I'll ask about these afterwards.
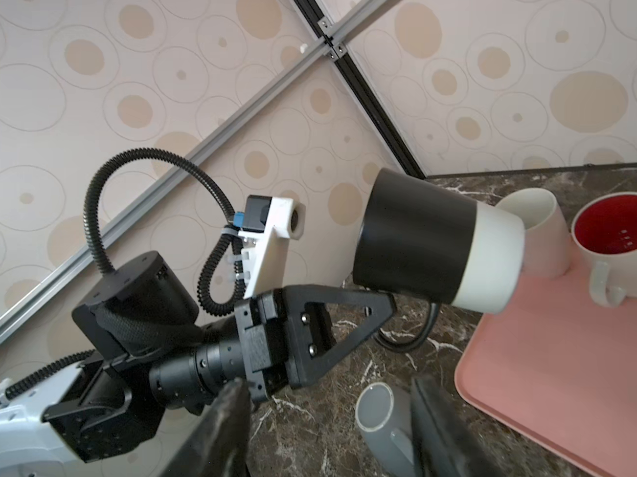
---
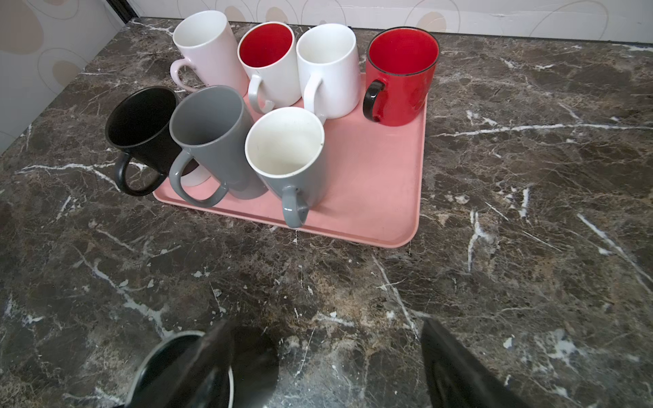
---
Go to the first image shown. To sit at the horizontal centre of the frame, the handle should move left.
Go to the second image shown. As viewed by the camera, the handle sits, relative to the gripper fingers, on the left.
